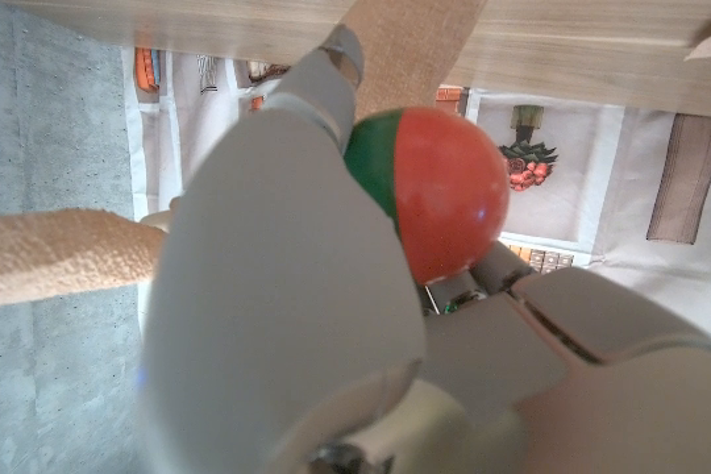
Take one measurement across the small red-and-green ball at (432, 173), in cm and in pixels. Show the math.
Actual span ~ 5.3 cm
Opposite edges: (394, 109), (481, 255)
Span in pixels = sqrt((481 - 394)**2 + (255 - 109)**2) = 170 px
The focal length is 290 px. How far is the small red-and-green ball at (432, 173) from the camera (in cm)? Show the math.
Depth = focal length * actual span / span in pixels = 290 * 5.3 / 170 = 9.0 cm
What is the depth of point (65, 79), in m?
0.680
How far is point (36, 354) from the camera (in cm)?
75.7
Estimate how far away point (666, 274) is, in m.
0.385
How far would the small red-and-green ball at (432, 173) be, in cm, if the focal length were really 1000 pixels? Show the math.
Depth = focal length * actual span / span in pixels = 1000 * 5.3 / 170 = 31.2 cm
